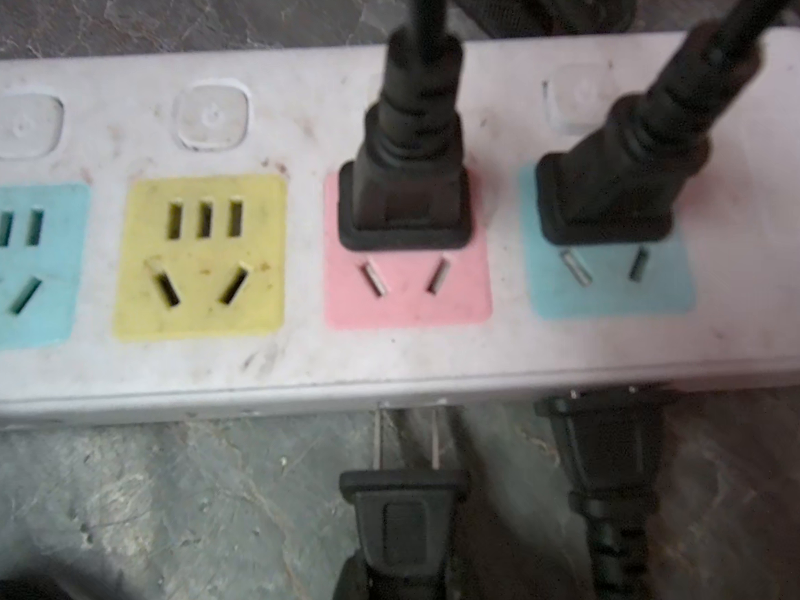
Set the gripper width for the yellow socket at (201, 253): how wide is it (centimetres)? Just about 3.4cm.
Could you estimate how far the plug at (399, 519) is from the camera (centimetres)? The depth is 8.5cm.
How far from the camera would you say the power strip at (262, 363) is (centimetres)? I'd say 9.1cm.
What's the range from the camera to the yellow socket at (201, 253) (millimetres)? It's 96mm away.
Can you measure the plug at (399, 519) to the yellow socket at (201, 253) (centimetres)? Close to 6.4cm.
